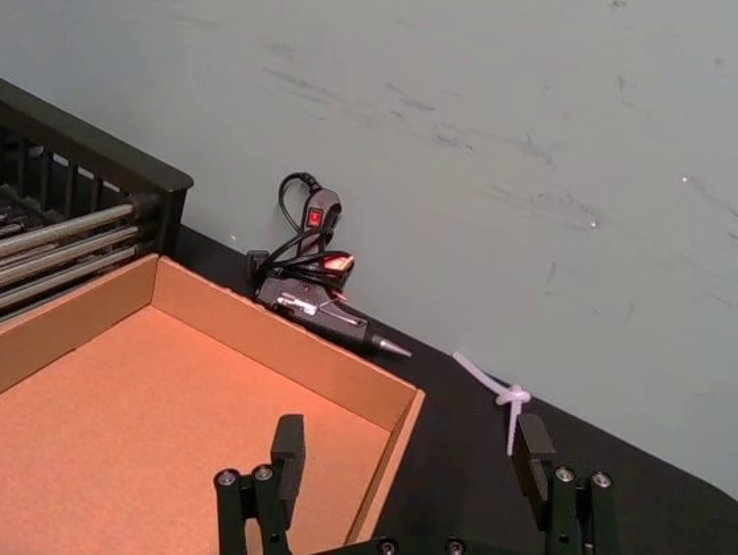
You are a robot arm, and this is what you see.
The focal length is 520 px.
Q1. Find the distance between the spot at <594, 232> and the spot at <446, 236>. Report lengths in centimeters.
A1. 10.6 centimeters

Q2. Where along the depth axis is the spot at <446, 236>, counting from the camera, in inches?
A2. 15.5 inches

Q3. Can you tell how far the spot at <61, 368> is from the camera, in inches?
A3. 11.6 inches

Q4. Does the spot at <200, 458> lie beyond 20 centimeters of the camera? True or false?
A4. true

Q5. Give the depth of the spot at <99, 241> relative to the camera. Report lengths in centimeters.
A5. 30.5 centimeters

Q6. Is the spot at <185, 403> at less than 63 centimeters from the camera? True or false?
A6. true

